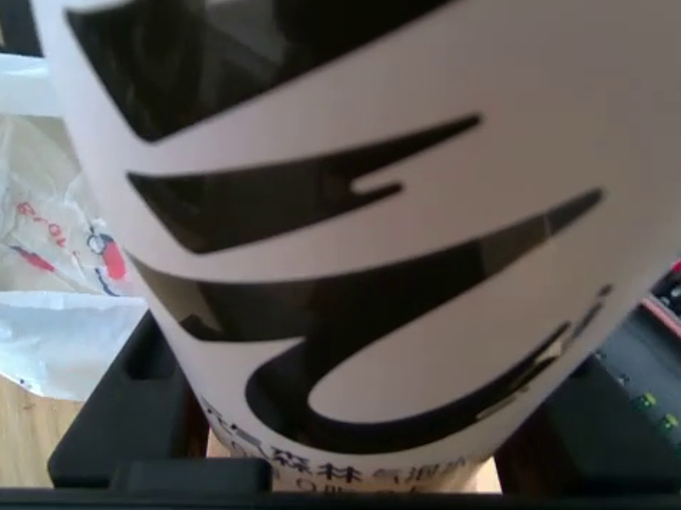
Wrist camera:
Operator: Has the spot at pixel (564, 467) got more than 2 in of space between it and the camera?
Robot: yes
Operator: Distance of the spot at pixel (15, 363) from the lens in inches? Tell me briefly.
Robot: Around 8.1 in.
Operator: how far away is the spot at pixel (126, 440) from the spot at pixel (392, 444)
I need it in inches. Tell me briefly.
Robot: About 1.6 in.
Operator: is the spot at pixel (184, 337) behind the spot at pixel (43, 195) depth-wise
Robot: no
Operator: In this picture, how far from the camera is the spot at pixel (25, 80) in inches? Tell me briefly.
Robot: 11.3 in or so.
